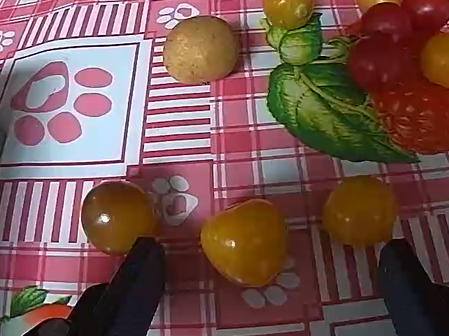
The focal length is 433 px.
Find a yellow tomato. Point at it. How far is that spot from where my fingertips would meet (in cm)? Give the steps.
Where the fingertips would meet: pixel (270, 247), depth ~ 13.1 cm
Yellow tomato: pixel (244, 241), depth ~ 10.8 cm
Forward = object depth - fingertip depth = 10.8 - 13.1 = -2.3 cm
Right of the fingertips ~ -0.7 cm
Down from the fingertips ~ -0.8 cm
Total distance = sqrt(forward**2 + right**2 + down**2) = sqrt((-2.3)**2 + (-0.7)**2 + (-0.8)**2) = 2.5 cm
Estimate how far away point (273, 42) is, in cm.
17.9
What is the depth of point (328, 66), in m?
0.171
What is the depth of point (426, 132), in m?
0.153
